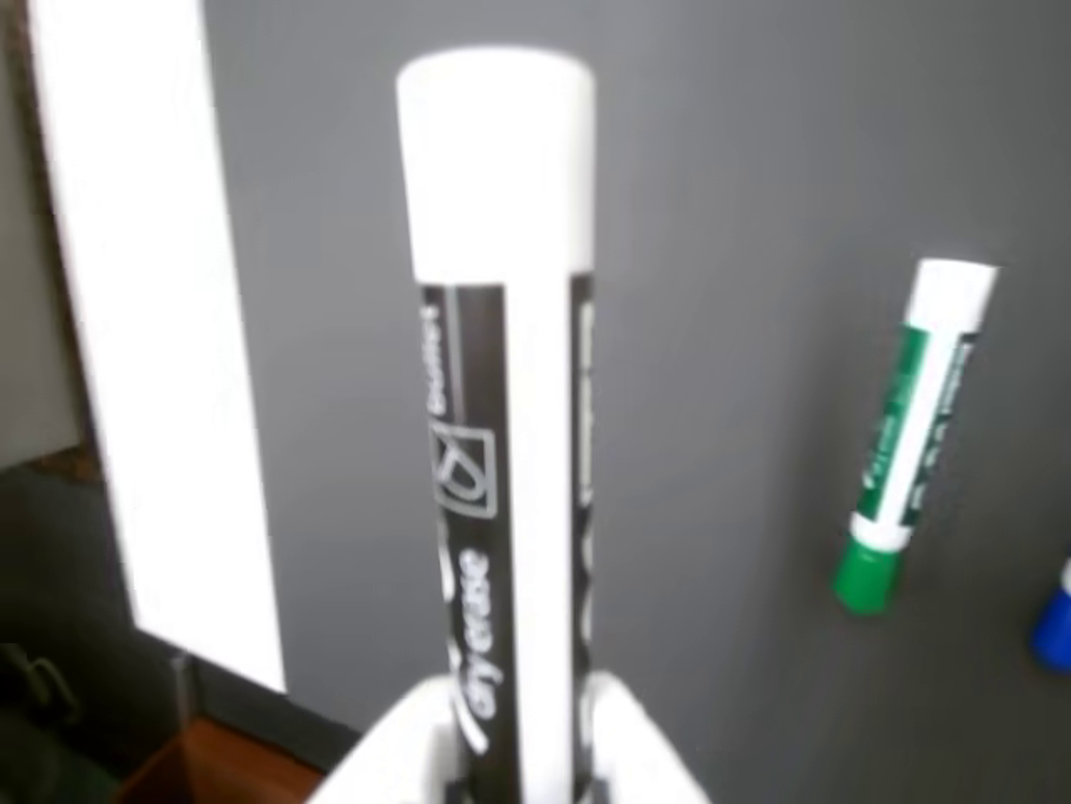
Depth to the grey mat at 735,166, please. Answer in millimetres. Roughly 184 millimetres.
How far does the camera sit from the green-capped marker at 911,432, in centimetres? 16.3 centimetres or so.
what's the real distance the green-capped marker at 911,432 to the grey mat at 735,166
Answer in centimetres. Roughly 9.5 centimetres.
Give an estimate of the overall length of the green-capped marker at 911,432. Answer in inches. Roughly 4.3 inches at its longest.
